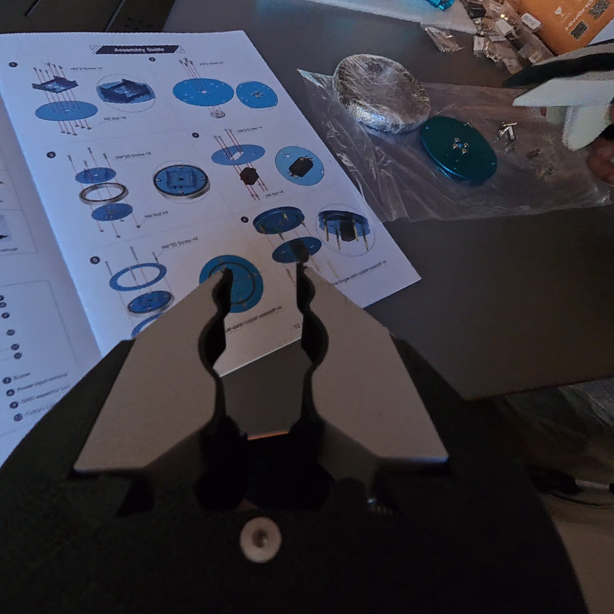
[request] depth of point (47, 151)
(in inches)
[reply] Point (47, 151) sits about 7.6in away.
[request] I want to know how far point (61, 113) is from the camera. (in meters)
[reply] That's 0.207m.
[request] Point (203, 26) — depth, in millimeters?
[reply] It's roughly 300mm from the lens.
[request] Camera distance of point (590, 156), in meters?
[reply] Approximately 0.368m.
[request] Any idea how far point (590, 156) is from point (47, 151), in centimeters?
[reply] ~47.1cm
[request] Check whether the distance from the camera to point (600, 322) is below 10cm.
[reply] No
